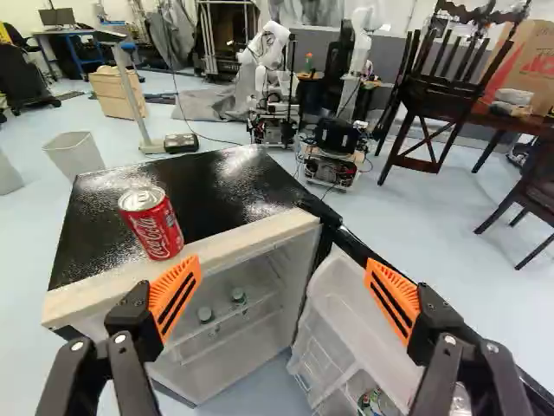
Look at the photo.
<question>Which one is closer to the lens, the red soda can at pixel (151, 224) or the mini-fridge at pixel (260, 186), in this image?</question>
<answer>red soda can</answer>
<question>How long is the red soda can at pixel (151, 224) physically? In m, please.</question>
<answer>0.112</answer>
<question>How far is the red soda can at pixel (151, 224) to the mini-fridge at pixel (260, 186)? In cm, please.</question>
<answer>25.9</answer>
